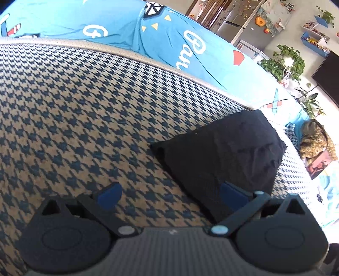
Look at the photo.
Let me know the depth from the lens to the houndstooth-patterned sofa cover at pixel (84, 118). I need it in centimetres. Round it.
Its depth is about 20 centimetres.
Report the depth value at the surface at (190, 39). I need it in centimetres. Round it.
39 centimetres or so.
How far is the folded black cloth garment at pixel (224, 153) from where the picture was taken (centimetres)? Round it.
I'd say 28 centimetres.
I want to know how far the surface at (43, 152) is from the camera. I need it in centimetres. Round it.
Estimated at 14 centimetres.
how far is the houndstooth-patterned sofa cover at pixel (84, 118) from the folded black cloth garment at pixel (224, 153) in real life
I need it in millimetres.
They're about 240 millimetres apart.
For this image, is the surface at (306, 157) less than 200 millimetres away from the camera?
no
